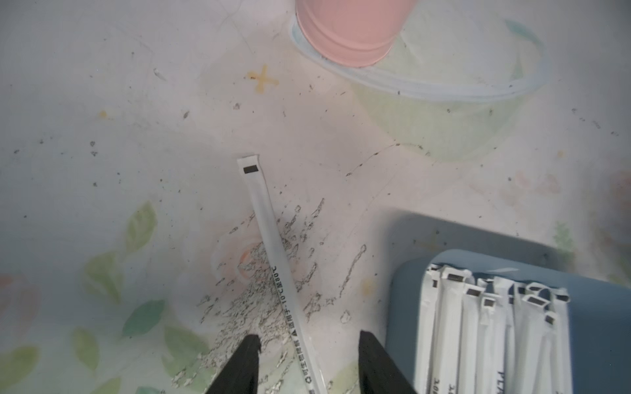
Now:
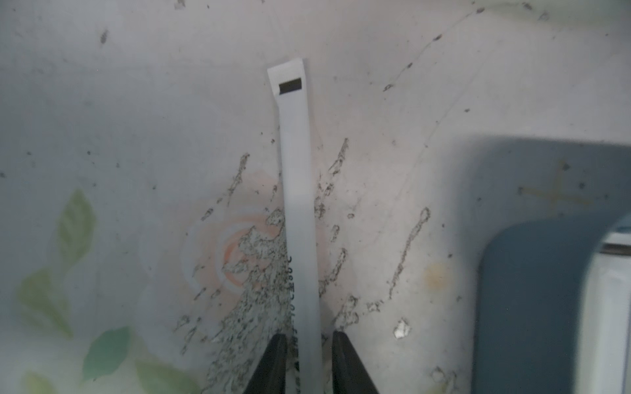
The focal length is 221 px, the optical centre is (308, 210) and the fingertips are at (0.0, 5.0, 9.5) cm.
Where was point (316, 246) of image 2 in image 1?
[299, 259]
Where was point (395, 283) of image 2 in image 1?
[343, 287]
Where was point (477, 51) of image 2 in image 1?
[395, 164]
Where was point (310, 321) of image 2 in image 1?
[294, 306]
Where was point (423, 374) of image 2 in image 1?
[356, 348]
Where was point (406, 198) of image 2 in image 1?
[353, 237]
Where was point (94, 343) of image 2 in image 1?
[136, 310]
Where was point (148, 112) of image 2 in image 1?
[206, 162]
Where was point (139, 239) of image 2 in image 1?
[184, 240]
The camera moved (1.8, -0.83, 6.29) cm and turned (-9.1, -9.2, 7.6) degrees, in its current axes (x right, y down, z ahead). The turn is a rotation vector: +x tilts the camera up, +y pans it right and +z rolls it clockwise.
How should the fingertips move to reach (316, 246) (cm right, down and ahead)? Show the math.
Match in image 1: (299, 259)
Lens distortion: small, but non-square pixels can throw off triangulation
Depth ≈ 9.6 cm
Right of the camera = (x - centre x) * depth / focal length = (316 - 308) * 9.6 / 221 = 0.3 cm
Down from the camera = (y - centre y) * depth / focal length = (246 - 210) * 9.6 / 221 = 1.6 cm
From the fingertips = (right, down, depth) - fingertips = (0.3, 1.6, 9.6) - (0.0, 5.0, 9.5) = (0.3, -3.4, 0.1) cm
Between the fingers? no
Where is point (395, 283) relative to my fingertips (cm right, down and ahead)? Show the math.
Match in image 1: (343, 287)
Lens distortion: small, but non-square pixels can throw off triangulation
Depth ≈ 9.7 cm
Right of the camera ≈ 3.8 cm
Down from the camera ≈ 3.0 cm
From the fingertips = (right, down, depth) - fingertips = (3.8, 3.0, 9.7) - (0.0, 5.0, 9.5) = (3.8, -2.0, 0.2) cm
Between the fingers? maybe
